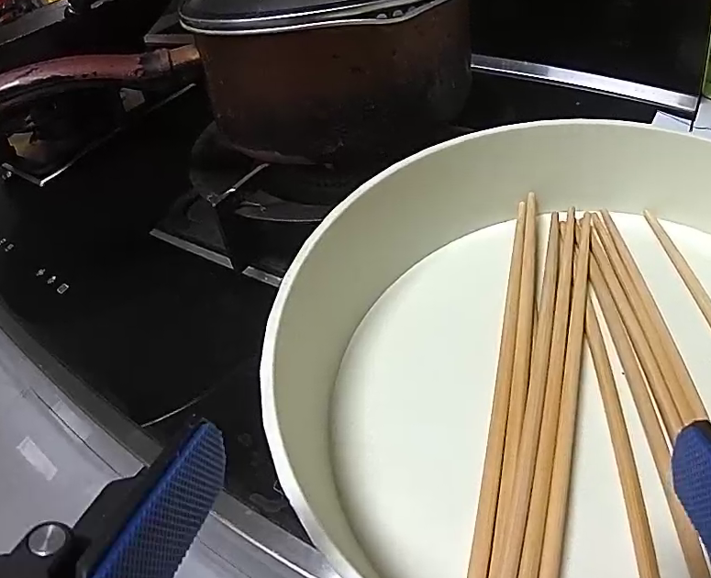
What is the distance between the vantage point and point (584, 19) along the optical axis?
18.47 inches

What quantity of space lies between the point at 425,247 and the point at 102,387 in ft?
0.676

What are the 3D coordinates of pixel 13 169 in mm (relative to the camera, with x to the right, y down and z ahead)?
(-411, -132, 566)

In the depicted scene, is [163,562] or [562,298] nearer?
[163,562]

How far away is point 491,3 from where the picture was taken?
1.696ft

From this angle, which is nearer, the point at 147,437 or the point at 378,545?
the point at 378,545

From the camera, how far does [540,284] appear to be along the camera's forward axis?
26.9 cm

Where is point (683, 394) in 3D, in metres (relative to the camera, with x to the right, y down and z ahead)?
(0.139, 0.048, 0.210)

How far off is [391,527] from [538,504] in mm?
55

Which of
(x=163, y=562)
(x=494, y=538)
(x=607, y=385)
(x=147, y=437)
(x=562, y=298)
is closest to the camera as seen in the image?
(x=163, y=562)

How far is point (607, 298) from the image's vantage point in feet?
0.836

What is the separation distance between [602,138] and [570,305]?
4.13 inches

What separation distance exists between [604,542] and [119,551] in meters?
0.170

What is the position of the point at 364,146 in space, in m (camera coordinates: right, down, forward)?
(0.004, -0.081, 0.315)

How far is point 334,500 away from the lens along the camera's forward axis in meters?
0.205

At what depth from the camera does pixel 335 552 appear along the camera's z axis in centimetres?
13.7

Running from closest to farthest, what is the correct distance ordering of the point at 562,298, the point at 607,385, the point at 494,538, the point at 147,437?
the point at 494,538, the point at 607,385, the point at 562,298, the point at 147,437

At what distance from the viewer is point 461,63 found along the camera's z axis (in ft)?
1.080

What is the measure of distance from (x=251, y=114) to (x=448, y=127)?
0.123m

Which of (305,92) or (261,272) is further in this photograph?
(261,272)

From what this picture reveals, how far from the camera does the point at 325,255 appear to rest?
0.242 metres

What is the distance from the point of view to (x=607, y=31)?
1.518 feet

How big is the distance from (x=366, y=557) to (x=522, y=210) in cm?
20.4
